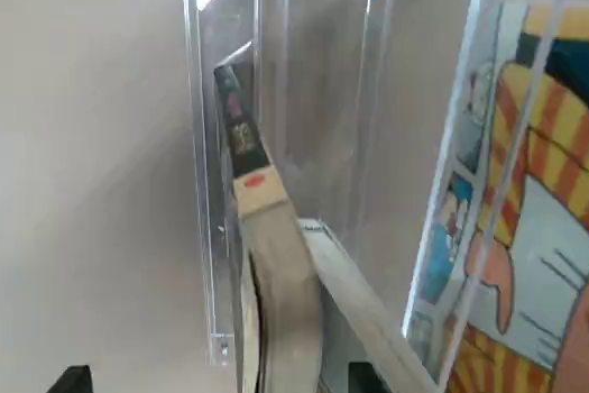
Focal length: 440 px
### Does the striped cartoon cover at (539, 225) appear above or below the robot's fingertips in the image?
Above

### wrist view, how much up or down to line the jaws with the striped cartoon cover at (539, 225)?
Up 57 mm

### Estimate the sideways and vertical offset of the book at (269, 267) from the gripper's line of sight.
Right 14 mm, up 47 mm

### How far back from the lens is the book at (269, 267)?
107 mm

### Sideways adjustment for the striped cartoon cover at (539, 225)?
Right 80 mm

